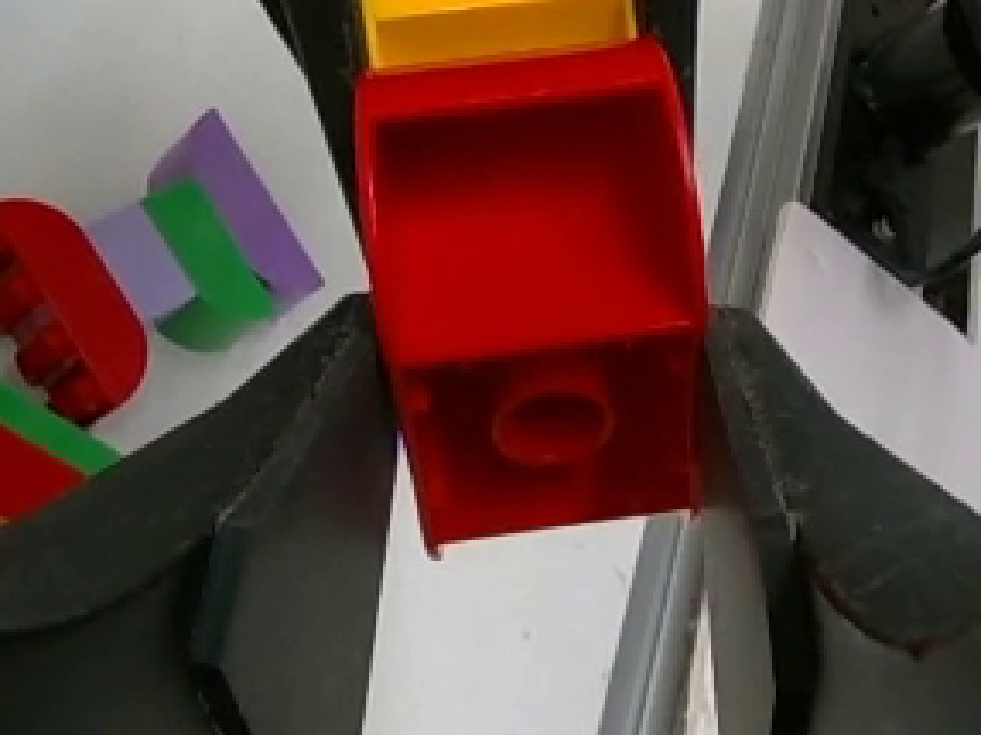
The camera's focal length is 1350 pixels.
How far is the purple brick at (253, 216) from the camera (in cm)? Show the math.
Actual span ≈ 5.9 cm
Edge pixels: (175, 144), (321, 278)
Apparent span = √((321 - 175)² + (278 - 144)²) = 198 px
Depth = focal length × actual span / apparent span = 1350 × 5.9 / 198 = 40.2 cm
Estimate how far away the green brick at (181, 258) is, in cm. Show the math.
Actual span ≈ 4.8 cm
Edge pixels: (145, 202), (234, 340)
Apparent span = √((234 - 145)² + (340 - 202)²) = 164 px
Depth = focal length × actual span / apparent span = 1350 × 4.8 / 164 = 39.5 cm
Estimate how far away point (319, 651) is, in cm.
10.6
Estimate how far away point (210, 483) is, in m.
0.092
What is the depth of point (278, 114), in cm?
46.0
